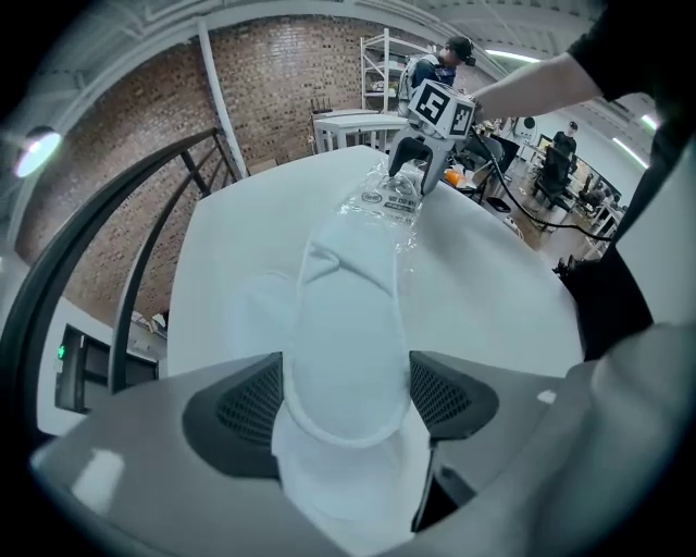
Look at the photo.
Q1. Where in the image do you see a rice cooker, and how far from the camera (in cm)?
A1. The camera can't see the rice cooker from here.

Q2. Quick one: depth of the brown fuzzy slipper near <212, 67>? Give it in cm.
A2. This image doesn't seem to have a brown fuzzy slipper in it.

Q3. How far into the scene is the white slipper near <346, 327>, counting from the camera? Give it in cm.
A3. ~16.8 centimetres

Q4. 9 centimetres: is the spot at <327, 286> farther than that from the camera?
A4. yes

